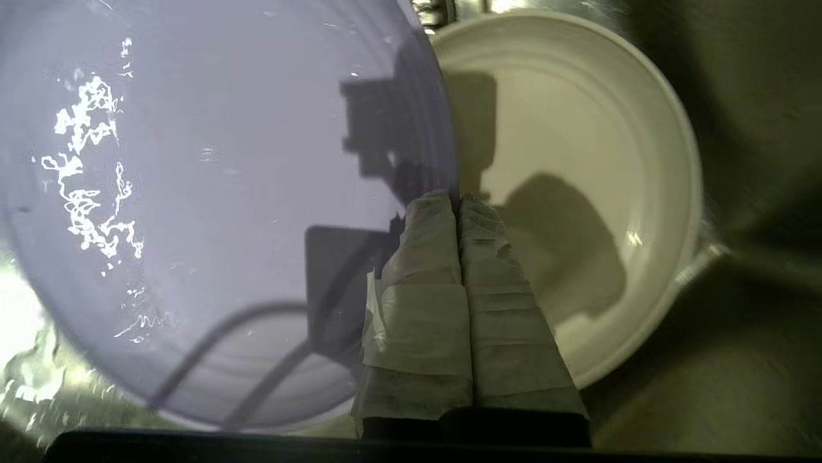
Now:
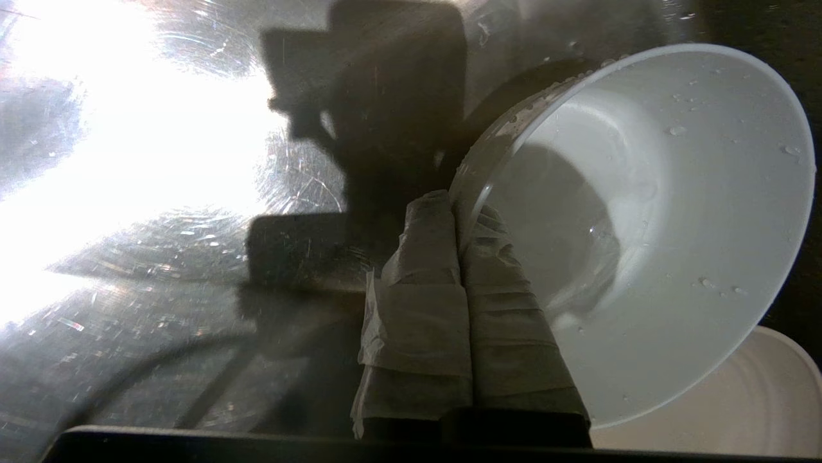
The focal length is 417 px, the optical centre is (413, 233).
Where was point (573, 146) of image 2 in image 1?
out of view
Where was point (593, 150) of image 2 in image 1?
out of view
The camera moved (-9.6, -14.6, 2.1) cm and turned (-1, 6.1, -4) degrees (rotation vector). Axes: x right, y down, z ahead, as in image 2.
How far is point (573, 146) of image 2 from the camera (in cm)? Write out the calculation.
Same point in image 1: out of view, so can't triangulate
Depth by eye: about 16.8 cm
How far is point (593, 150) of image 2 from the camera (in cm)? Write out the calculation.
Same point in image 1: out of view, so can't triangulate
Depth by eye: about 17.0 cm
